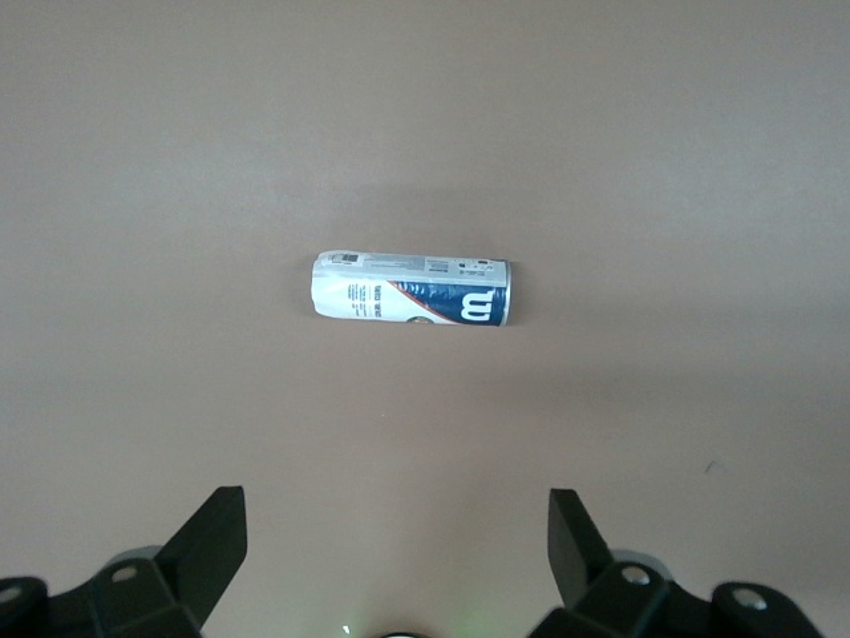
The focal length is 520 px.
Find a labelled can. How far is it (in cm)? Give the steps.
Position in the image: (415, 289)
Edge pixels: (312, 282), (509, 293)
Apparent span = sqrt((509 - 312)**2 + (293 - 282)**2) = 197 px
Actual span ~ 20.9 cm
Depth = focal length * actual span / apparent span = 520 * 20.9 / 197 = 55.2 cm
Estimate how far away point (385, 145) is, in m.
0.58
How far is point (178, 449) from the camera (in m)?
0.65
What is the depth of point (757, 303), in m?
0.61
